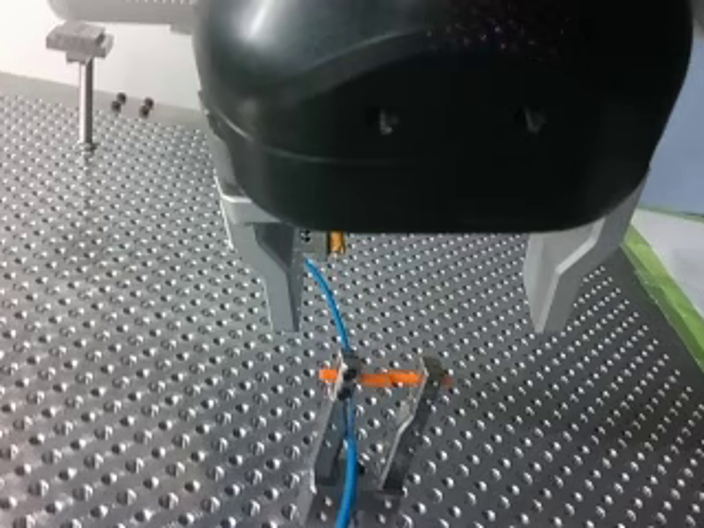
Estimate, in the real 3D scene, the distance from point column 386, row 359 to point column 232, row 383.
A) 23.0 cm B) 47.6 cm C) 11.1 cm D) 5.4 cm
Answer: C
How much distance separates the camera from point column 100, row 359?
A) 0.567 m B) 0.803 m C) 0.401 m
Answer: C
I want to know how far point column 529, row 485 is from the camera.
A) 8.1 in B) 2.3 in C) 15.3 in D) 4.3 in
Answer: C
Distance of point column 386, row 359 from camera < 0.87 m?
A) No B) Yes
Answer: B
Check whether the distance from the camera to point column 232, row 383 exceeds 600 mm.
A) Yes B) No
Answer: B
